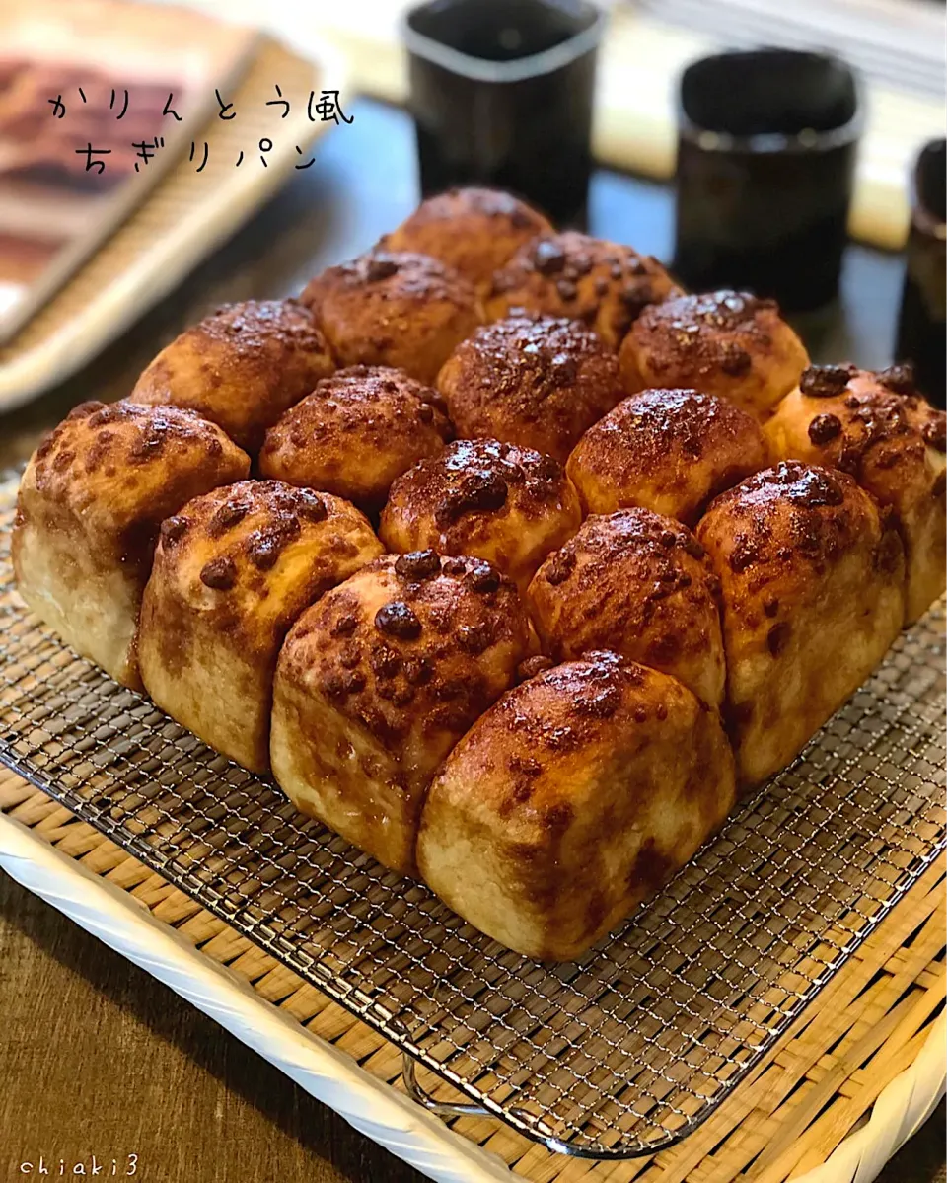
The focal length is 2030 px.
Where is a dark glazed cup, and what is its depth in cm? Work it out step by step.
Position in the image: (766, 173)
Edges: (762, 293), (771, 49)
Apparent size = √((771 - 762)² + (293 - 49)²) = 244 px
Physical size ≈ 7.7 cm
Depth = focal length · physical size / apparent size = 2030 · 7.7 / 244 = 64.1 cm
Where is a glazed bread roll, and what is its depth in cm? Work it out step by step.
Position in the image: (389, 690)
Edges: (318, 818), (465, 559)
Apparent size = √((465 - 318)² + (818 - 559)²) = 298 px
Physical size ≈ 6.2 cm
Depth = focal length · physical size / apparent size = 2030 · 6.2 / 298 = 42.2 cm
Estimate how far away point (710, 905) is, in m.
0.457
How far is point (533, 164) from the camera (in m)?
0.675
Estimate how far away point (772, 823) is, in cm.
47.3
